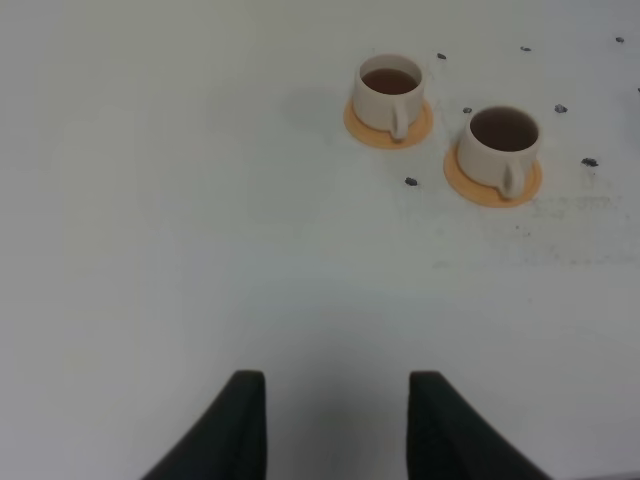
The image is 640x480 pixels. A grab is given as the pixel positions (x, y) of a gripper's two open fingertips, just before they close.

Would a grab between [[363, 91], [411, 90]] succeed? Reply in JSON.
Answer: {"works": false, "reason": "too_narrow"}

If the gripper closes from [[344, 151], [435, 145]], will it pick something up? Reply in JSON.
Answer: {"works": false, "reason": "misses"}

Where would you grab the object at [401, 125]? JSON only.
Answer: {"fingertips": [[341, 90], [435, 97]]}

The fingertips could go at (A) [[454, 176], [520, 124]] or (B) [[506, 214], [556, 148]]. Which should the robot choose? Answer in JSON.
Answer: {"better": "A", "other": "slips"}

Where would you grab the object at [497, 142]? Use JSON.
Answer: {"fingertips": [[447, 142], [547, 166]]}

